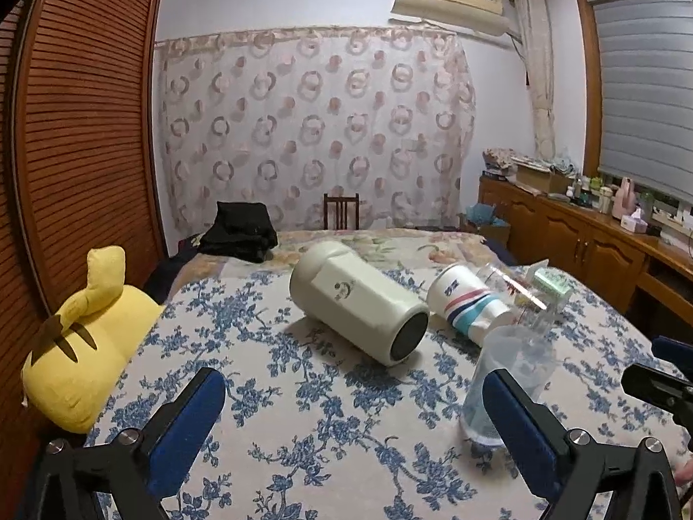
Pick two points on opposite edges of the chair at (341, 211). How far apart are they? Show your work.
Real size ≈ 26.7 cm
Endpoints: (322, 211), (359, 211)
Size in the image = 359 − 322 = 37 px
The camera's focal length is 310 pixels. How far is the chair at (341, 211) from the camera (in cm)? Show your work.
Depth = focal length × real size ÷ size in the image = 310 × 26.7 ÷ 37 = 223.7 cm
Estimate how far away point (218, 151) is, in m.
1.870
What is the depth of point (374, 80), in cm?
177.3
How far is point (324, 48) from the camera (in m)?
1.631
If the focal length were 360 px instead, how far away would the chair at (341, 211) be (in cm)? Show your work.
Depth = focal length × real size ÷ size in the image = 360 × 26.7 ÷ 37 = 259.8 cm
